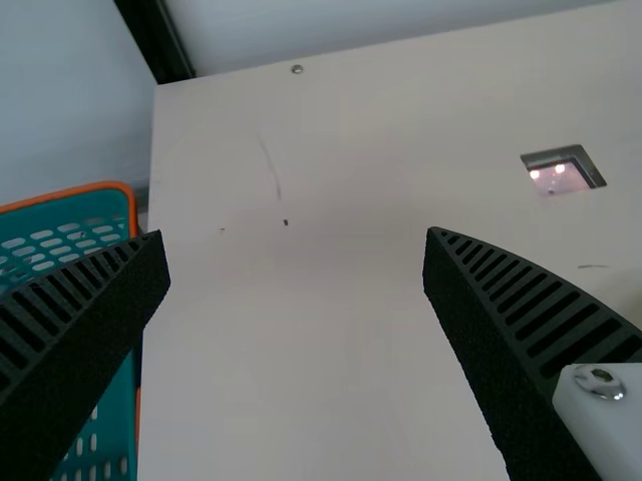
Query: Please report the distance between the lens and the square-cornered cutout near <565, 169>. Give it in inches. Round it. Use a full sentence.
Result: In camera coordinates, the square-cornered cutout near <565, 169> has a depth of 14 inches.
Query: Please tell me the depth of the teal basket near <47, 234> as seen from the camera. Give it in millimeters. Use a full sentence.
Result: The camera sees the teal basket near <47, 234> at a depth of 483 millimeters.
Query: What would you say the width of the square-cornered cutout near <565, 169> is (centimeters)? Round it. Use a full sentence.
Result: From the image, the width of the square-cornered cutout near <565, 169> is estimated at 6 centimeters.
